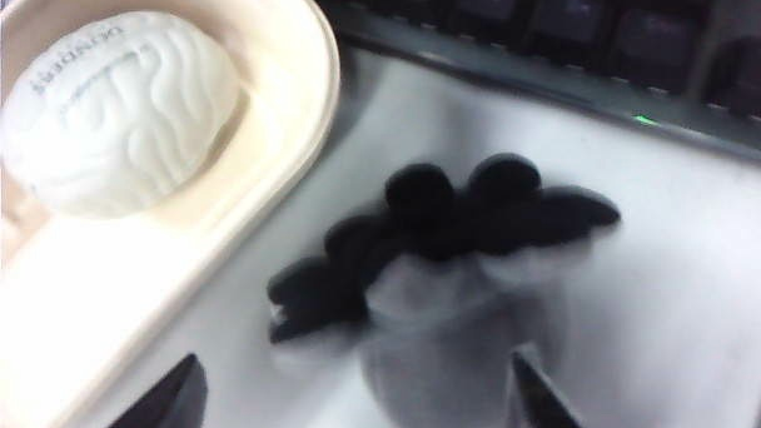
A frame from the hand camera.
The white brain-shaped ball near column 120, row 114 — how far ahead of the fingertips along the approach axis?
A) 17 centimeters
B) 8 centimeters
B) 8 centimeters
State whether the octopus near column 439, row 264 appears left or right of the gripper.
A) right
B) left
A) right
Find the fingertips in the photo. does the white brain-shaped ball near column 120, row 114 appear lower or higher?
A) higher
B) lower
A) higher
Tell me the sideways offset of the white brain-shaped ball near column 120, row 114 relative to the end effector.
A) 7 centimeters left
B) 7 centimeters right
A) 7 centimeters left
